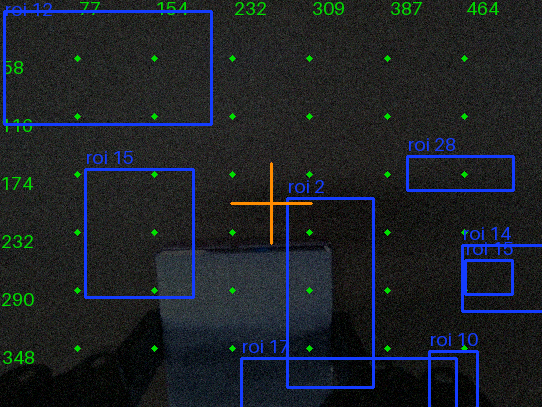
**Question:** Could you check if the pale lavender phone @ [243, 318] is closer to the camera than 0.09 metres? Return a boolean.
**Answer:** False

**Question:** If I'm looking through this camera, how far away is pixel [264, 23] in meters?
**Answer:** 0.139

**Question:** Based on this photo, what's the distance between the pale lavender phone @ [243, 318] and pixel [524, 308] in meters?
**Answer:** 0.127

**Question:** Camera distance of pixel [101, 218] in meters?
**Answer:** 0.153

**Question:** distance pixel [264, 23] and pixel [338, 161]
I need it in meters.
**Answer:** 0.067

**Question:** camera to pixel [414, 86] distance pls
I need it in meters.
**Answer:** 0.139

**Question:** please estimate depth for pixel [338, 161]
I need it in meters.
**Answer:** 0.144

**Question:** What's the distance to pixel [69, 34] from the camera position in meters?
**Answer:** 0.144

